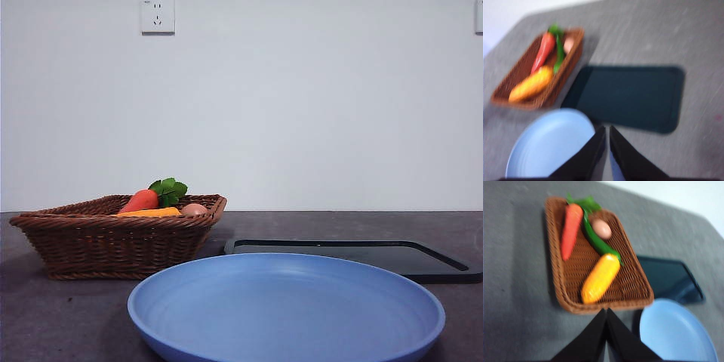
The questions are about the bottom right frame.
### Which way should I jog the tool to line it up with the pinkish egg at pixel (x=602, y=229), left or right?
left

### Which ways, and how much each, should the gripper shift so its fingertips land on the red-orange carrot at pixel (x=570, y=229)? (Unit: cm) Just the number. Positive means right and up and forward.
(-8.1, 2.5, 28.7)

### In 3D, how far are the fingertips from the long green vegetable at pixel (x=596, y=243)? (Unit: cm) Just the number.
31.7

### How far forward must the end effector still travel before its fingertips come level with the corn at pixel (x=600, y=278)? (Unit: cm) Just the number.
20.2

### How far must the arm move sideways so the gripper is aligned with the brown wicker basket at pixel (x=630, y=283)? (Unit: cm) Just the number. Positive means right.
5.4

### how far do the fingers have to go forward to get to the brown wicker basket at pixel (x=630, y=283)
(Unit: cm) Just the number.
24.6

